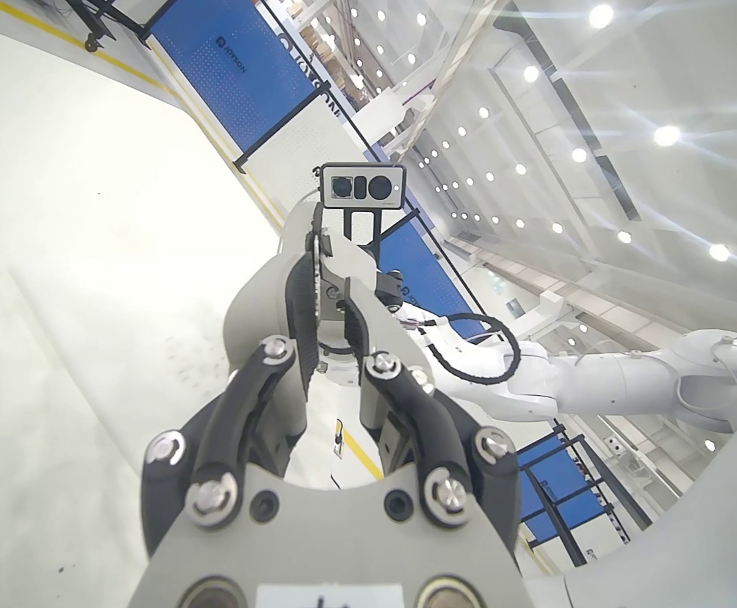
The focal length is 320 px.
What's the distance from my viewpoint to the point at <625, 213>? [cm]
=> 393.4 centimetres
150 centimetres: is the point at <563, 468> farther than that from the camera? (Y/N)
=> Y
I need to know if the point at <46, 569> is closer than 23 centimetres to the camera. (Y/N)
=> Y
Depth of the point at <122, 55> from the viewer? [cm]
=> 193.8 centimetres
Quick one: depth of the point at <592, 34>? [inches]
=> 107.6 inches
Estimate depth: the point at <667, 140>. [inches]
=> 113.7 inches
